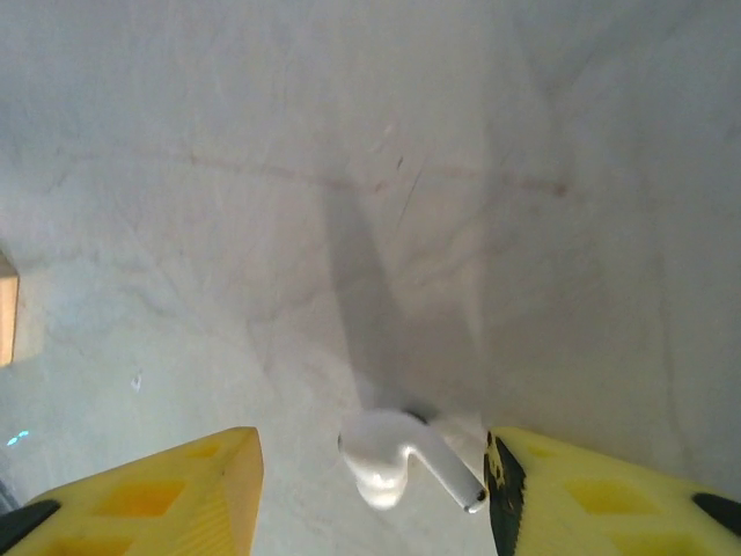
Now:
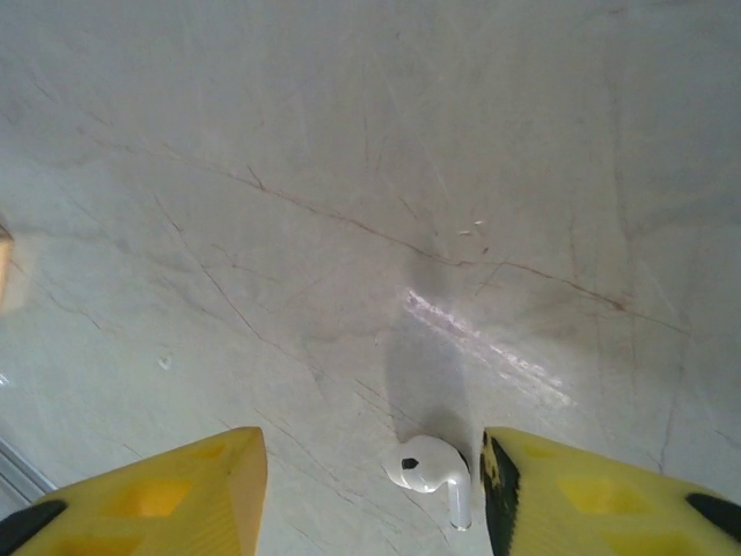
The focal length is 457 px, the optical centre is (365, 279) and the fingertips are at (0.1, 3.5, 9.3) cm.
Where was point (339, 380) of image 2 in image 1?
[286, 367]
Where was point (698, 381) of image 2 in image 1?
[688, 275]
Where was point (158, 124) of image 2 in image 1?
[110, 123]
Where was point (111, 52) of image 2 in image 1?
[74, 67]
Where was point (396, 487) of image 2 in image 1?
[363, 506]
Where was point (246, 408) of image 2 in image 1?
[208, 421]
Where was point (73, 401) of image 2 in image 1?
[70, 446]
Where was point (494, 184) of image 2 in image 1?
[394, 81]
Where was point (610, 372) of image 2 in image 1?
[572, 286]
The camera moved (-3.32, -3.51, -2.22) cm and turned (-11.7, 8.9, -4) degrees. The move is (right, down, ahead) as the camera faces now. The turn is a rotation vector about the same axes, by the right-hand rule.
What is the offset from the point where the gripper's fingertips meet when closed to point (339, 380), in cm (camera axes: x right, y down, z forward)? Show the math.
In image 1: (286, 367)
Lens distortion: small
With the camera's turn undone = (286, 367) rotated by (11.7, -8.9, 4) degrees = (209, 266)
Parallax in x = 209 - 339 = -130 px
Pixels from centre = 209 - 365 = -156 px
Depth = (focal length · move right - pixels from centre · move ahead) / parallax = (457 · (-3.32) - (-156) · (-2.22)) / (-130) = (-1517.24 - 346.32) / (-130) = -1863.56 / (-130) = 14.3 cm
Right of the camera = (x - centre x) · depth / focal length = (339 - 365) · 14.3 / 457 = -0.8 cm
Down from the camera = (y - centre y) · depth / focal length = (380 - 279) · 14.3 / 457 = 3.2 cm
Offset = (right, down, depth) - fingertips = (-0.8, 3.2, 14.3) - (0.1, 3.5, 9.3) = (-0.9, -0.3, 5.0) cm
If I closed now, would that point be between the fingertips? no
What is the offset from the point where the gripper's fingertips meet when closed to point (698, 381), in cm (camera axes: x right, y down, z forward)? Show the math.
In image 1: (688, 275)
Lens distortion: small
With the camera's turn undone = (688, 275) rotated by (11.7, -8.9, 4) degrees = (598, 204)
Parallax in y = 204 - 381 = -177 px
Pixels from centre = 204 - 279 = -75 px
Depth = (focal length · move down - pixels from centre · move ahead) / parallax = (457 · (-3.51) - (-75) · (-2.22)) / (-177) = (-1604.07 - 166.5) / (-177) = -1770.57 / (-177) = 10.0 cm
Right of the camera = (x - centre x) · depth / focal length = (698 - 365) · 10.0 / 457 = 7.3 cm
Down from the camera = (y - centre y) · depth / focal length = (381 - 279) · 10.0 / 457 = 2.2 cm
Offset = (right, down, depth) - fingertips = (7.3, 2.2, 10.0) - (0.1, 3.5, 9.3) = (7.2, -1.3, 0.7) cm
If I closed now, would that point be between the fingertips? no
